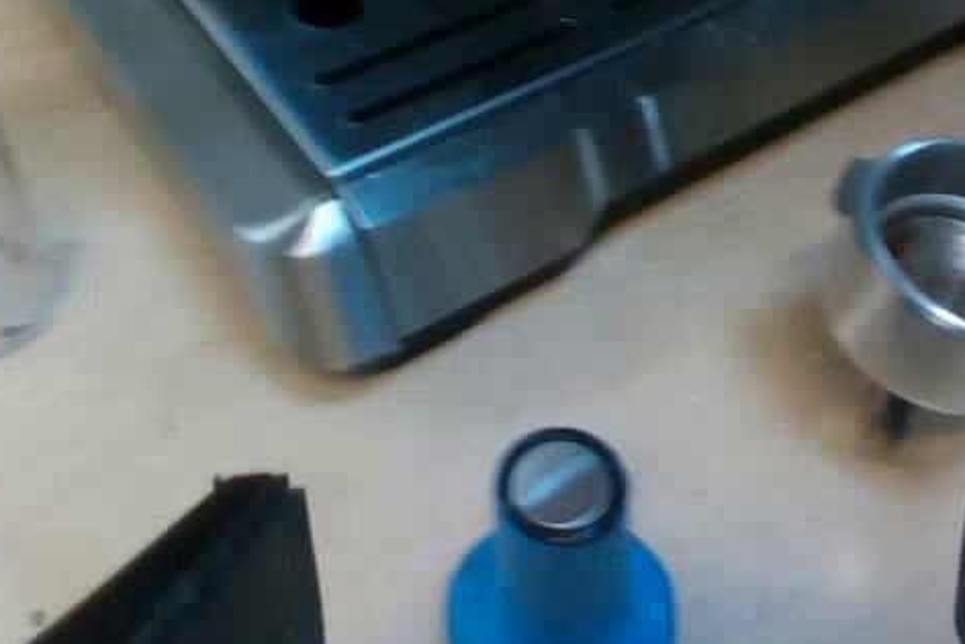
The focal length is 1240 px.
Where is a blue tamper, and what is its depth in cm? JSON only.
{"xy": [559, 600], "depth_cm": 23.3}
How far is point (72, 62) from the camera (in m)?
0.385
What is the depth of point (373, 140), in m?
0.293
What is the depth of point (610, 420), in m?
0.315
